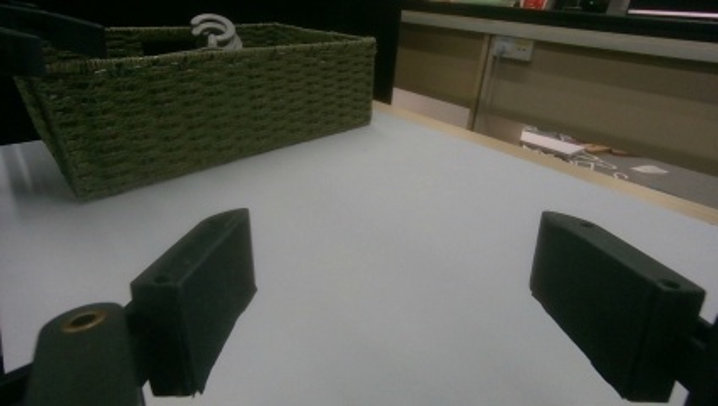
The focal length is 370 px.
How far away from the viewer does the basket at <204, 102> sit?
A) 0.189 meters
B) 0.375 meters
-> B)
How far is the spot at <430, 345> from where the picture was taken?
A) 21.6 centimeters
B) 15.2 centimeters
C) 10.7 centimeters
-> A)
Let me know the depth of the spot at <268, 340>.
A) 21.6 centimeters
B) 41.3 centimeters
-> A)
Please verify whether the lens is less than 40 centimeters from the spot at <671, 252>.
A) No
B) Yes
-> B)
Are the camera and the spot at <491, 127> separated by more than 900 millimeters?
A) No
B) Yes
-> B)
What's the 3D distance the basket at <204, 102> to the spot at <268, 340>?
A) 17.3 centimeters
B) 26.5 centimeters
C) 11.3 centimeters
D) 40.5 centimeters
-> B)
